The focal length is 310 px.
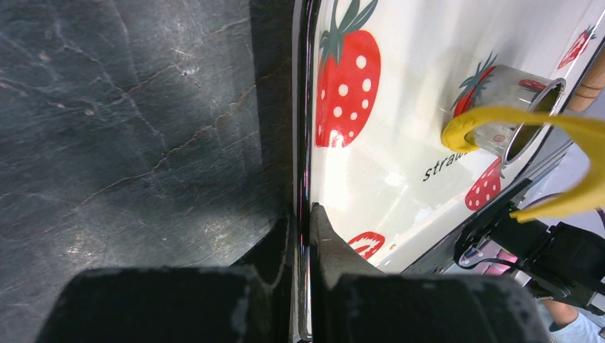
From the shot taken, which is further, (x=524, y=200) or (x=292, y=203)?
(x=524, y=200)

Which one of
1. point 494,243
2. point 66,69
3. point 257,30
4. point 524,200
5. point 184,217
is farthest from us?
point 524,200

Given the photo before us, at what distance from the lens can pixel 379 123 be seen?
15.5cm

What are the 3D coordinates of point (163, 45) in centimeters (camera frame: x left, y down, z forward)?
(3.8, -3.3, 8.0)

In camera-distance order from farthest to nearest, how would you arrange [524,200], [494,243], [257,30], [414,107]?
1. [524,200]
2. [494,243]
3. [414,107]
4. [257,30]

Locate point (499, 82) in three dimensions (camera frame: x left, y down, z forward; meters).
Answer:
(-0.122, -0.058, 0.196)

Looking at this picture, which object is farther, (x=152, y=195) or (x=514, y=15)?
(x=514, y=15)

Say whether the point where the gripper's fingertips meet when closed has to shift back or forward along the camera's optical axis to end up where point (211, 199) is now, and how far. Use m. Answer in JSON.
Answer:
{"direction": "back", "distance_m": 0.031}

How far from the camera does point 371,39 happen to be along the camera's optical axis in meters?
0.12

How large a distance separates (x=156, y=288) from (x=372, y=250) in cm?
22.1

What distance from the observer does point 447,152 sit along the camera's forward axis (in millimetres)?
228

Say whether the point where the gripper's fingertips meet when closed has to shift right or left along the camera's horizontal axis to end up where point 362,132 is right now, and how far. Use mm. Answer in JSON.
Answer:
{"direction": "right", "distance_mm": 29}

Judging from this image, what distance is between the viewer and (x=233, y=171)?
11.8 centimetres

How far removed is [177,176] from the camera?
0.340ft

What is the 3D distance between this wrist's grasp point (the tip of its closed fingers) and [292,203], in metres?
0.007

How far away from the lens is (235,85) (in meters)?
0.10

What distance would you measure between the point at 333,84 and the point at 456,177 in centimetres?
19.9

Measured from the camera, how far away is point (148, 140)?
0.09 metres

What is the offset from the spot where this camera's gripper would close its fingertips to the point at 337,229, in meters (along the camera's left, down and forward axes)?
(-0.020, 0.015, 0.037)

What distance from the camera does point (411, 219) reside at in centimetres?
25.8

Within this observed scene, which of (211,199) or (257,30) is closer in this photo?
(257,30)

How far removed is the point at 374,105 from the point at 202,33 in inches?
3.36

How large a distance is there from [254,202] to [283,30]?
70 millimetres

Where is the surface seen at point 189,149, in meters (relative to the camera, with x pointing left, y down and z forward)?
(0.039, -0.008, 0.101)

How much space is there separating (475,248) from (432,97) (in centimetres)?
38.4

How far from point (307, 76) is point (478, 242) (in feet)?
1.52

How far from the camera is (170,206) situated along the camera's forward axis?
10.9 cm
